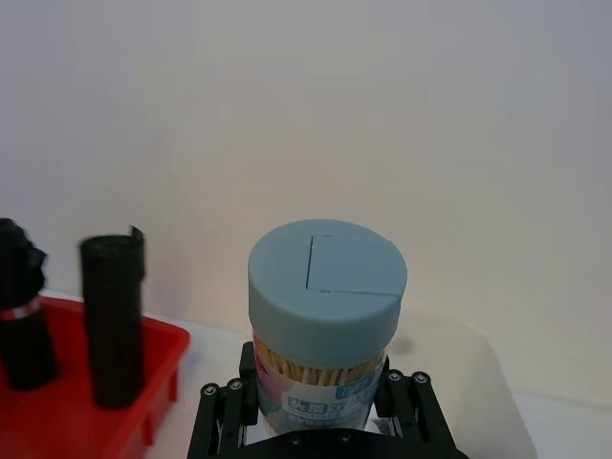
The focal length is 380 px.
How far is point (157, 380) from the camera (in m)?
0.296
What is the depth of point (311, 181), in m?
0.373
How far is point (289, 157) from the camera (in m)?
0.366
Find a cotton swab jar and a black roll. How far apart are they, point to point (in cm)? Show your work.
Cotton swab jar: pixel (328, 279), depth ≈ 9.6 cm
Black roll: pixel (111, 258), depth ≈ 27.9 cm
Gap in the image plane ≈ 15.0 cm
Depth gap = 27.9 - 9.6 = 18.3 cm
Distance = √(gap in the image plane² + depth gap²) = √(15.0² + 18.3²) = 23.7 cm
